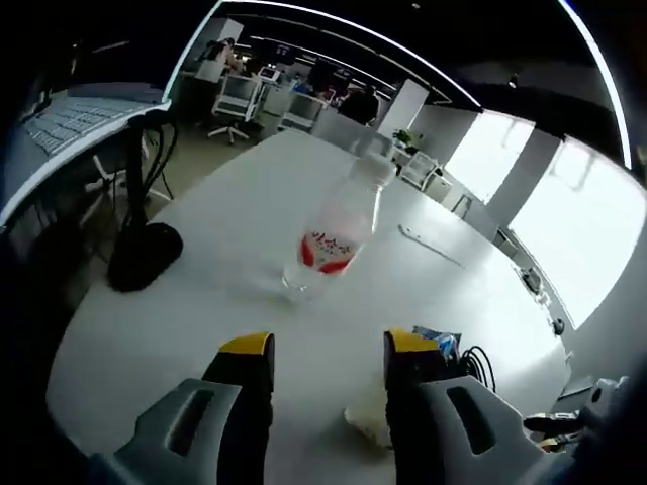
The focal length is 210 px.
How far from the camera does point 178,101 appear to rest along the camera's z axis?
6.983 ft

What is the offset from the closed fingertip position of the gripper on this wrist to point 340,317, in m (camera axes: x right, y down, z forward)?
(0.014, 0.043, 0.121)

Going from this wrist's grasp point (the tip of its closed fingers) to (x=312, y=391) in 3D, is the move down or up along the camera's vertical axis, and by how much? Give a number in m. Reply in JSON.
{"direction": "down", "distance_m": 0.091}

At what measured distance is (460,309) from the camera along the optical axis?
0.382 m

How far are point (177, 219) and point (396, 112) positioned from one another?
598.2 centimetres

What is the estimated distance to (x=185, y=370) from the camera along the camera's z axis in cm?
12.3

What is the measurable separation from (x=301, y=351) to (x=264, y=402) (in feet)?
0.451

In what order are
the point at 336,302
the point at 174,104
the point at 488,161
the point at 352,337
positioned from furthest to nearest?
1. the point at 488,161
2. the point at 174,104
3. the point at 336,302
4. the point at 352,337

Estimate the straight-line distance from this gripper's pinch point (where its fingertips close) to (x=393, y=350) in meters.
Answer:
0.053

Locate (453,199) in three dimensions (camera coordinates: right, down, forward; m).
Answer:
(2.283, -0.759, 3.444)

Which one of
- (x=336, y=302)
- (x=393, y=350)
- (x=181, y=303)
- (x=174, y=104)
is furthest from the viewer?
(x=174, y=104)

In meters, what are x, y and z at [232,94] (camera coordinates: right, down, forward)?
(-1.177, -1.748, 1.914)

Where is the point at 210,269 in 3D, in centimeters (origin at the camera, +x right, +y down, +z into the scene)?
(-13.4, 3.2, 21.2)

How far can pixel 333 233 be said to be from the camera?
173 millimetres

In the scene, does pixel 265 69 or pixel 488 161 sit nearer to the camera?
pixel 265 69

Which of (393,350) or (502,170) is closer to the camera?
(393,350)

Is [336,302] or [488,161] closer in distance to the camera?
[336,302]

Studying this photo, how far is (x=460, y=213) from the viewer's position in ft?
9.309

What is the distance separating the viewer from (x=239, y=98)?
196.5cm

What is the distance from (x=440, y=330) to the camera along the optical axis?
303mm

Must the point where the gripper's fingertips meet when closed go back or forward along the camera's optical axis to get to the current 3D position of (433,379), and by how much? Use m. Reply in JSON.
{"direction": "back", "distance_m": 0.065}

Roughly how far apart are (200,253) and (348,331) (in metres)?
0.198

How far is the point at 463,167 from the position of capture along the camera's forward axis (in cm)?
341.3

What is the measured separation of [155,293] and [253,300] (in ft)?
0.356

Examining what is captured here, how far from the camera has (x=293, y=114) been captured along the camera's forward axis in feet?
7.385

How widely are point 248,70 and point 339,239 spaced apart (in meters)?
2.957

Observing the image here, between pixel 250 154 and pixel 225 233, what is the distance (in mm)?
312
